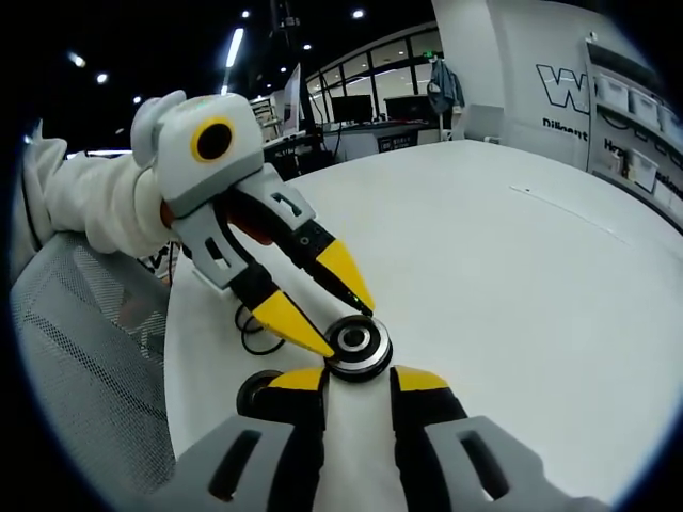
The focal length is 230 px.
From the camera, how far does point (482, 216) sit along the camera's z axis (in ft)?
0.846

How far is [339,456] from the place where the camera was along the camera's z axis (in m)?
0.086

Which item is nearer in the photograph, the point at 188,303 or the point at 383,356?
the point at 383,356

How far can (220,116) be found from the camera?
85 millimetres

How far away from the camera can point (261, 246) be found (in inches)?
11.02

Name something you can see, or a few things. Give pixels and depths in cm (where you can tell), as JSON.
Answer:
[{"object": "small metal wheel", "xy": [359, 346], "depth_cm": 12.2}, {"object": "mesh chair", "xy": [85, 319]}]

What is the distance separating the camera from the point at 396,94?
296.9 centimetres

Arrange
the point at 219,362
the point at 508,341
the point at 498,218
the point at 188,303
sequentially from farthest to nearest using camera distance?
1. the point at 498,218
2. the point at 188,303
3. the point at 219,362
4. the point at 508,341

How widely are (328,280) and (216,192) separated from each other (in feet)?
0.291

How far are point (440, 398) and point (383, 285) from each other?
0.125 meters

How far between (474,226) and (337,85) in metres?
5.067

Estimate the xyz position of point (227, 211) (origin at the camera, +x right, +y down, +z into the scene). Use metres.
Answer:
(-0.091, -0.037, 0.144)

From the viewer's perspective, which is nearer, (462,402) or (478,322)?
(462,402)

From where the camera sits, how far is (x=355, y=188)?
40.8 cm

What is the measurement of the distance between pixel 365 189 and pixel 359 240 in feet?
0.582

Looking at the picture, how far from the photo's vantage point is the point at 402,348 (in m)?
0.136

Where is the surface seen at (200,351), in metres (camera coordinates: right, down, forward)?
(-0.132, 0.077, 0.152)

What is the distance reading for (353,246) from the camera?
243mm
